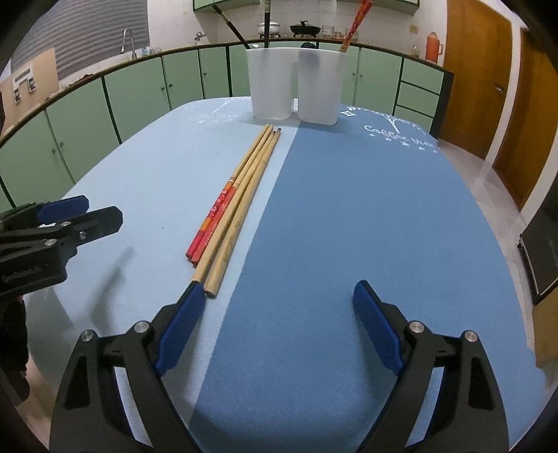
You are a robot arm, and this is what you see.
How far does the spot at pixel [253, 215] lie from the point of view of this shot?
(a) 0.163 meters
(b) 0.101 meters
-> (a) 0.163 meters
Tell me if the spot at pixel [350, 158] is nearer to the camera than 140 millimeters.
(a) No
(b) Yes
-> (a) No
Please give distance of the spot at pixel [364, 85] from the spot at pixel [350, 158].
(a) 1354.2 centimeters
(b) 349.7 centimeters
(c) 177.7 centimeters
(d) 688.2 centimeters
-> (c) 177.7 centimeters
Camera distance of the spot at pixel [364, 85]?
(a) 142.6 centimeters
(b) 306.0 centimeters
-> (a) 142.6 centimeters
